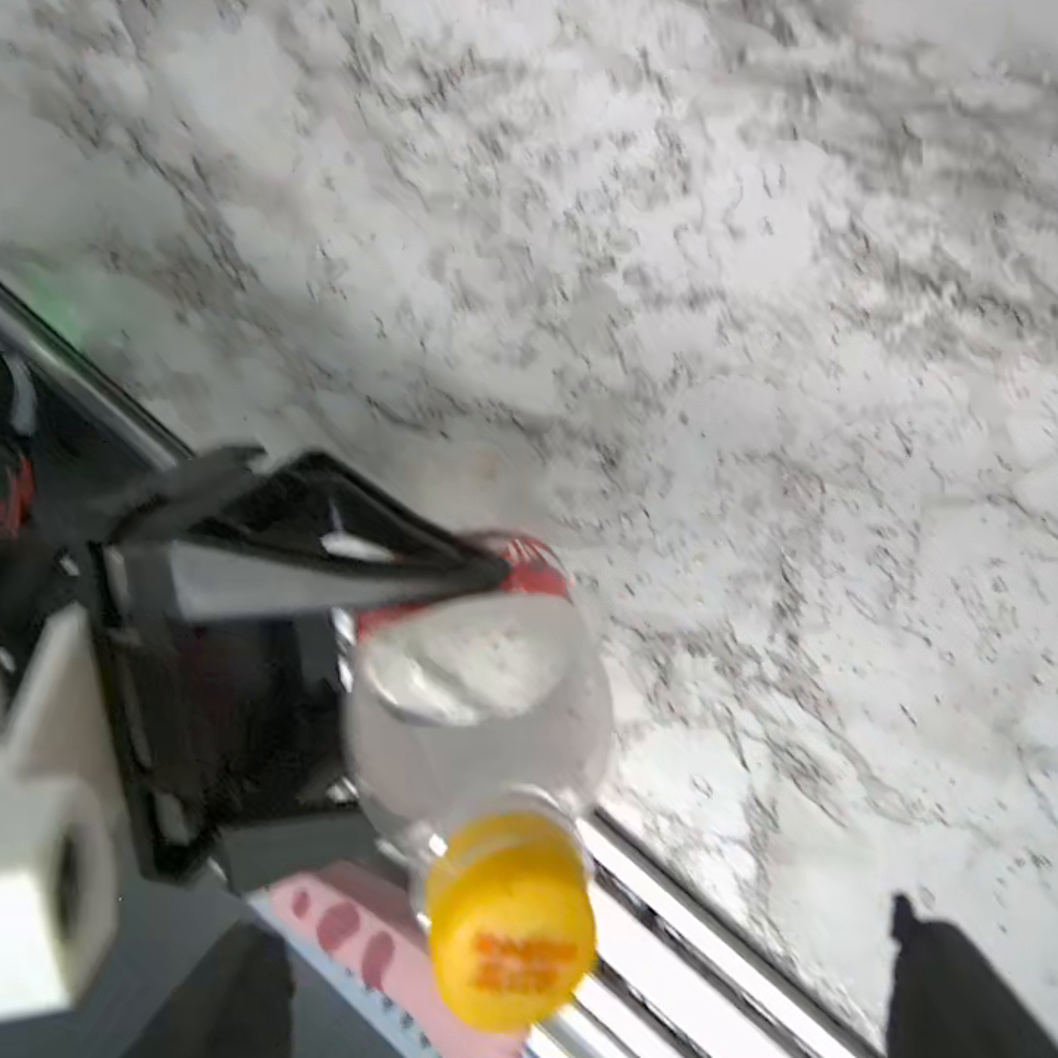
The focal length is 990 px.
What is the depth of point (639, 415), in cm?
43.4
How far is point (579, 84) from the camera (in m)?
0.452
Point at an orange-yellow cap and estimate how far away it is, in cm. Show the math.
Pixel: (509, 894)
Opposite edges: (429, 936), (591, 907)
Apparent span = √((591 − 429)² + (936 − 907)²) = 165 px
Real span ≈ 3.1 cm
Depth = focal length × real span ÷ apparent span = 990 × 3.1 ÷ 165 = 18.6 cm
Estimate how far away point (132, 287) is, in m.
0.485
